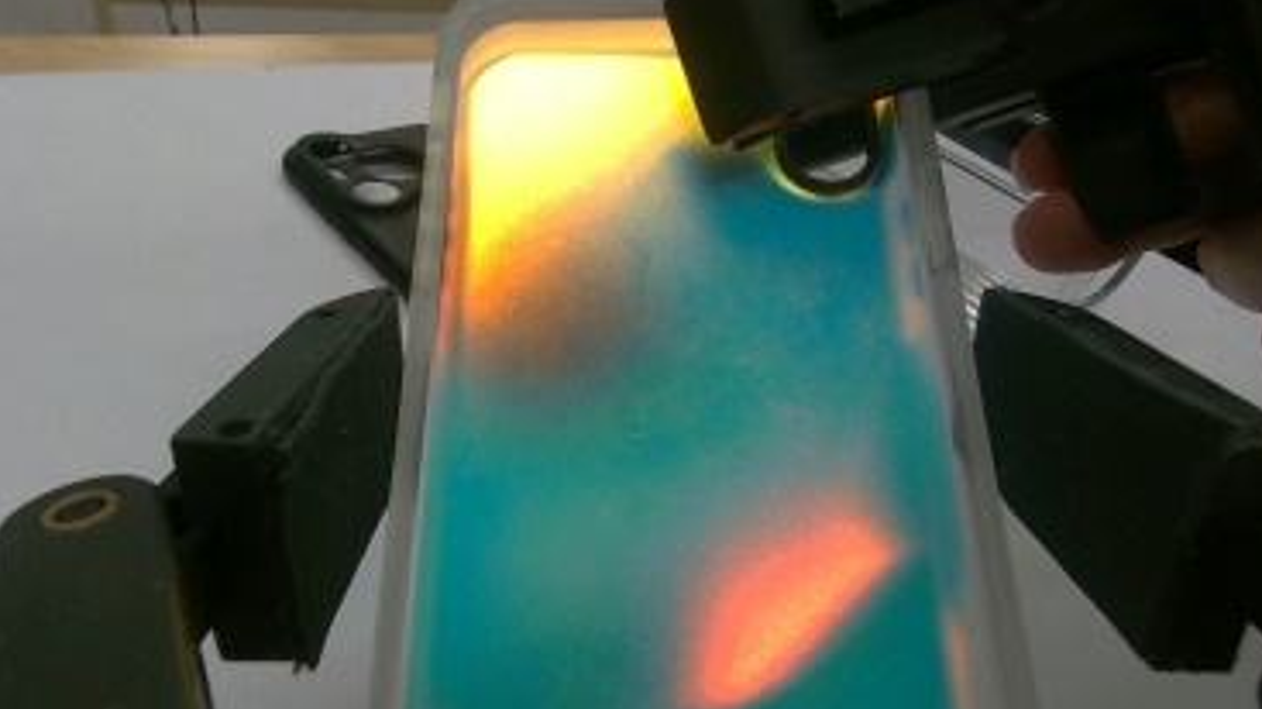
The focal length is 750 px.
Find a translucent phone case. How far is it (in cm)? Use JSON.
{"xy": [696, 542], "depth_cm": 8.2}
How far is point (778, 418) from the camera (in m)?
0.085
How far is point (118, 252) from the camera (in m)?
0.247
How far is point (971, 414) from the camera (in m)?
0.084
